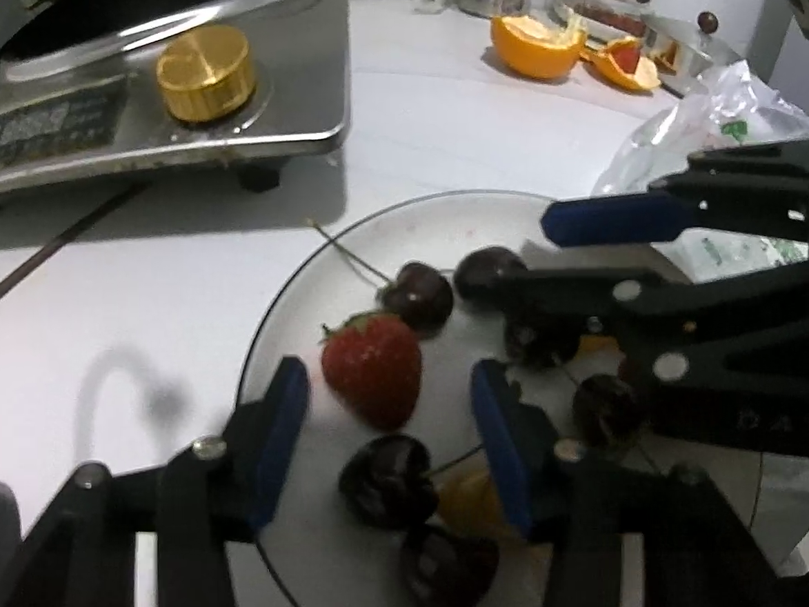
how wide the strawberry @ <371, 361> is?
roughly 0.033 m
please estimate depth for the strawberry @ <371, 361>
roughly 0.122 m
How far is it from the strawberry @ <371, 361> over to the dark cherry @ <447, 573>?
roughly 0.065 m
